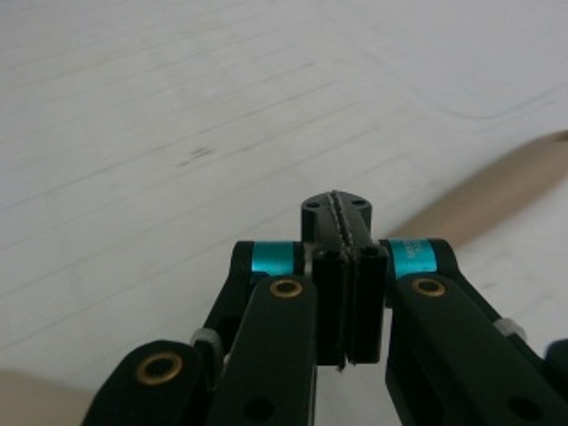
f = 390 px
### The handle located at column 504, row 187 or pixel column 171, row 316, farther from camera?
handle located at column 504, row 187

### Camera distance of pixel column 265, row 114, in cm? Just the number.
18.7

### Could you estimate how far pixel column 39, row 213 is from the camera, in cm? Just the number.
15.4

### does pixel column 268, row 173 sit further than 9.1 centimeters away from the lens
yep

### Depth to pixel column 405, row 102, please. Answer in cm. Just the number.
19.2

